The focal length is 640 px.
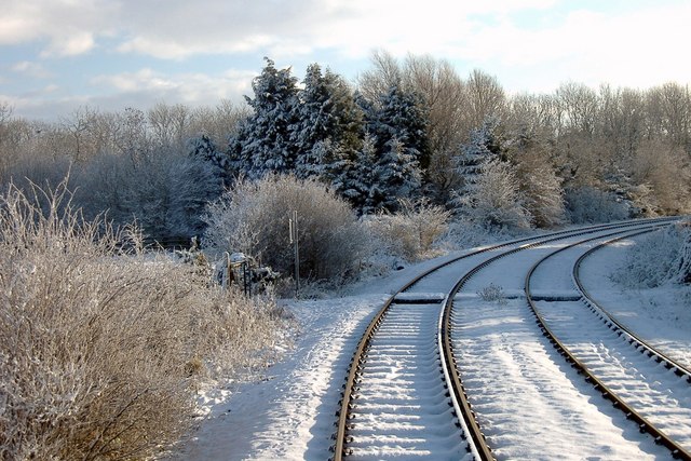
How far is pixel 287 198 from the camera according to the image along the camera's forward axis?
22.9 metres

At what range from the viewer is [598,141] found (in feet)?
209

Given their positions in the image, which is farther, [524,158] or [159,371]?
[524,158]

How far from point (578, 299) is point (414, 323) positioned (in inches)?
210

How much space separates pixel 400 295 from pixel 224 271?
5.00 metres

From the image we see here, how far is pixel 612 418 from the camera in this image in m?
7.30

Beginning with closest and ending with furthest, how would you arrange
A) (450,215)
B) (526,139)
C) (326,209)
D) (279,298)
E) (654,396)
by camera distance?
(654,396), (279,298), (326,209), (450,215), (526,139)

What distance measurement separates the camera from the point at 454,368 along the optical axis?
29.9 feet

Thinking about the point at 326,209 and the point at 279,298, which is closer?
the point at 279,298

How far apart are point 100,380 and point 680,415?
638 centimetres

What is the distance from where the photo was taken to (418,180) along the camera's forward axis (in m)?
41.9

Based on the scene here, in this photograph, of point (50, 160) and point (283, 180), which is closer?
point (283, 180)

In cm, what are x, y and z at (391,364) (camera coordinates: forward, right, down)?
(992, 71, 207)

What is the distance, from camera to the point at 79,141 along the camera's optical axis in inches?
2697

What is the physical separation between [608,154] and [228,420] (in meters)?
59.7

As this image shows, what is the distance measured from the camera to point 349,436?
22.3 ft

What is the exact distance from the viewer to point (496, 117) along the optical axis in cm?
4594

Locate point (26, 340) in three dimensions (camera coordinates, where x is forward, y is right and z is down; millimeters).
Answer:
(5332, -2652, 916)

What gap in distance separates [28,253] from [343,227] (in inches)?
703

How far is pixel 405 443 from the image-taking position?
6.64 m

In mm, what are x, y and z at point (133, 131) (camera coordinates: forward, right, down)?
(55156, -18246, -8542)

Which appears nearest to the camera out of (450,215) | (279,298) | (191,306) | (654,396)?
(654,396)

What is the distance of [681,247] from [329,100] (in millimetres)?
25320
